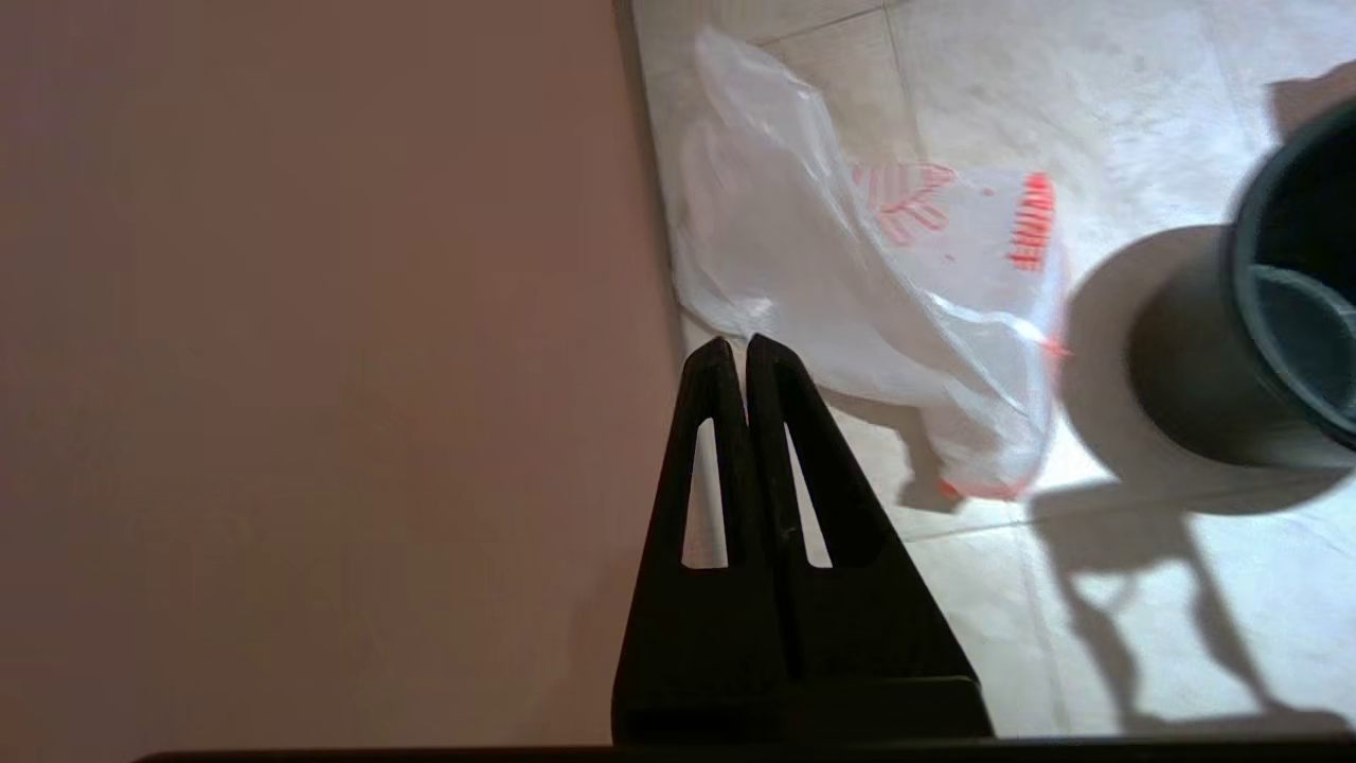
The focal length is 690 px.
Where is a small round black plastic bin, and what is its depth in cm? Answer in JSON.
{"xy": [1245, 326], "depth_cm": 39.6}
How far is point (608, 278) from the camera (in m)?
0.597
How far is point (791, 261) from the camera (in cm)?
65.7
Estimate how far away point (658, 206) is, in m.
0.836
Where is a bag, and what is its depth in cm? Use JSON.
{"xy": [887, 263], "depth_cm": 54.4}
